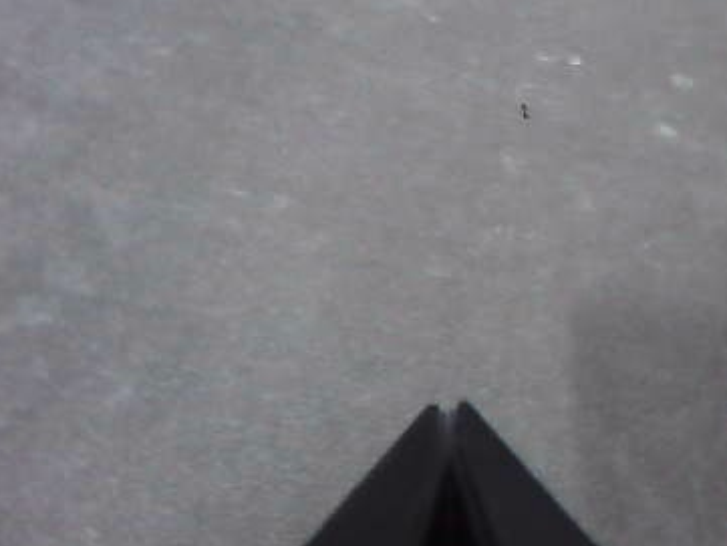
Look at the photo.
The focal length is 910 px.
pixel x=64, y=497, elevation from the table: 0 millimetres.
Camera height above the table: 215 millimetres.
